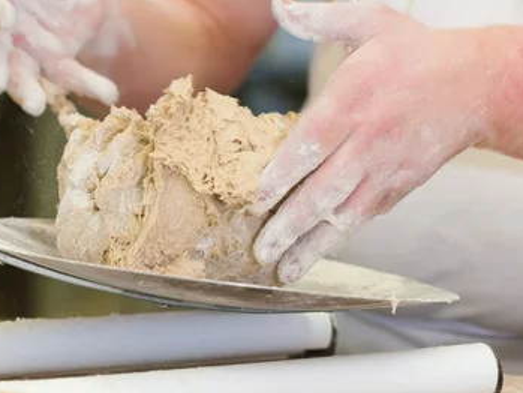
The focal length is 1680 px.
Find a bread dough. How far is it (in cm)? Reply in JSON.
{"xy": [167, 186], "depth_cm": 112.9}
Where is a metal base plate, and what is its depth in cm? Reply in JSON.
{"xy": [186, 290], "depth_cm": 107.6}
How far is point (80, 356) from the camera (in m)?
1.184
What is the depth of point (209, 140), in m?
1.137
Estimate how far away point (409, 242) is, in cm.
140.4
